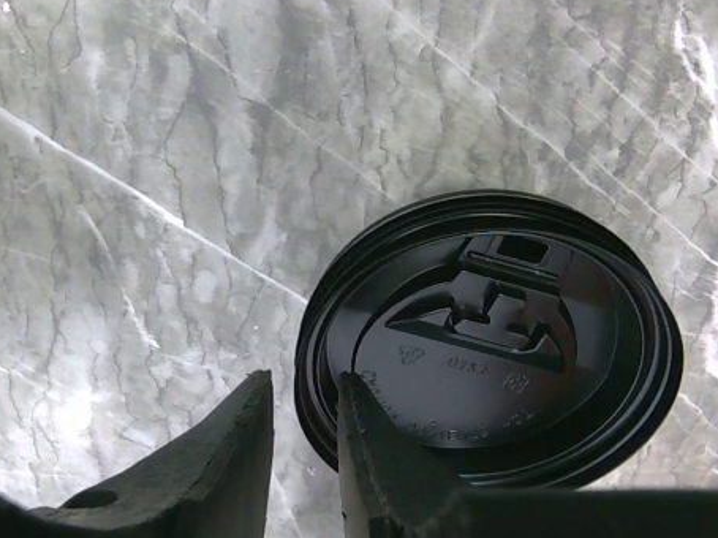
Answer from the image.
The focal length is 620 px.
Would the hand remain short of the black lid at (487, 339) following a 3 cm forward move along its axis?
no
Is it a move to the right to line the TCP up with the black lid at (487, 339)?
yes
